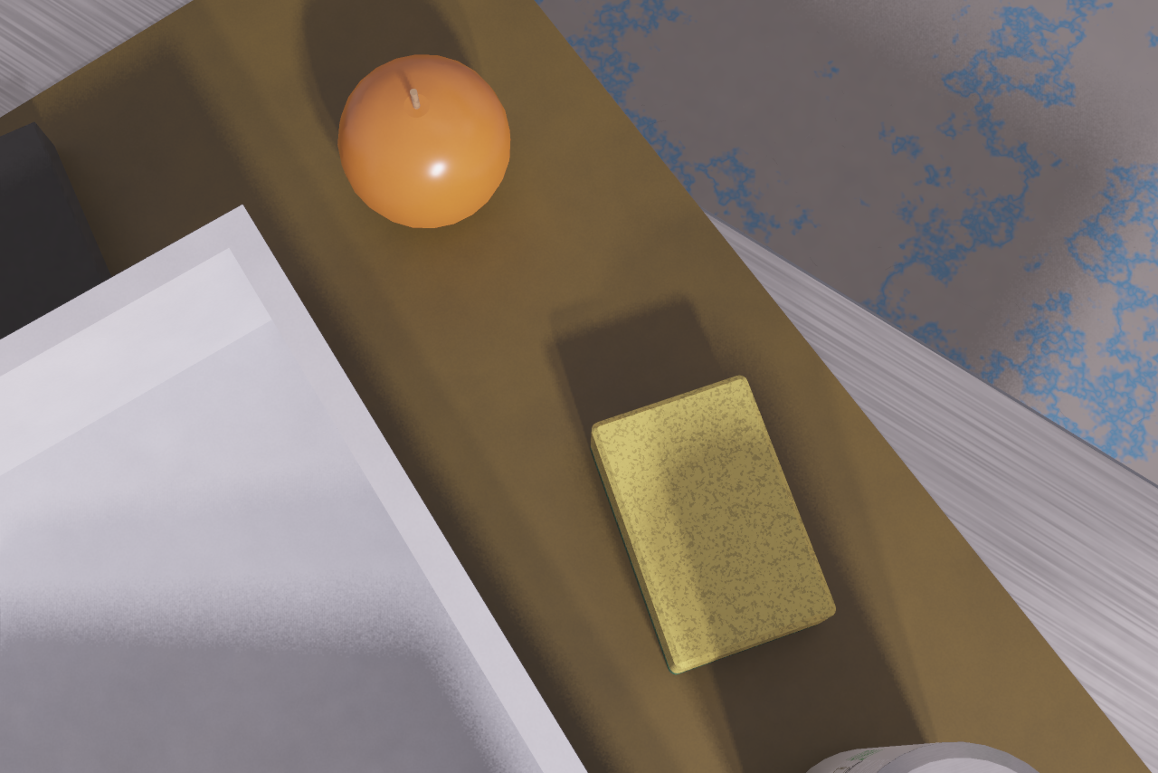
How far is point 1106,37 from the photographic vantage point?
51.05 inches

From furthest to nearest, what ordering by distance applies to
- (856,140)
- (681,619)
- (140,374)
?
(856,140), (140,374), (681,619)

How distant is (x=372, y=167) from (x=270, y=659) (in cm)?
17.4

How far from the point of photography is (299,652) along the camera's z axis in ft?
1.592

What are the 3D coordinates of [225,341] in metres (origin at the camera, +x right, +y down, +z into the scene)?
(-0.129, -0.016, 0.511)

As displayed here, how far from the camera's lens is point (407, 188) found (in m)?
0.485

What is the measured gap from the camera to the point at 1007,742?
1.580ft

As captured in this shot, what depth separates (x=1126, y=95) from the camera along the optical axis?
1281mm

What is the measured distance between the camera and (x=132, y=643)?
19.11 inches

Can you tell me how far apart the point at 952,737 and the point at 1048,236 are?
85.3cm

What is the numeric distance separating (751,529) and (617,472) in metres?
0.048

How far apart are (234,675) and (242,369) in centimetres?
11.0

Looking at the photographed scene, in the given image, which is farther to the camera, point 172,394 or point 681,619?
point 172,394

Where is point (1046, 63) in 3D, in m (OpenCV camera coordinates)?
(0.430, -0.297, 1.289)

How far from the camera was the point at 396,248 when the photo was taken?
52.8cm

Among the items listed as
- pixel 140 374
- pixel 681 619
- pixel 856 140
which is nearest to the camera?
pixel 681 619

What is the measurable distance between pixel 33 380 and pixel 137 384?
5.1 cm

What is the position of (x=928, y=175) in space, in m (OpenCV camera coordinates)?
(0.314, -0.190, 1.259)

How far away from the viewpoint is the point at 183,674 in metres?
0.483

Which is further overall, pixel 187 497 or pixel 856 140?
pixel 856 140

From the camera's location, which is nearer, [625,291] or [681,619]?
[681,619]

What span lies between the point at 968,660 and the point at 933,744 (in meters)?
0.129

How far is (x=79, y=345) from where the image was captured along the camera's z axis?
44.8cm
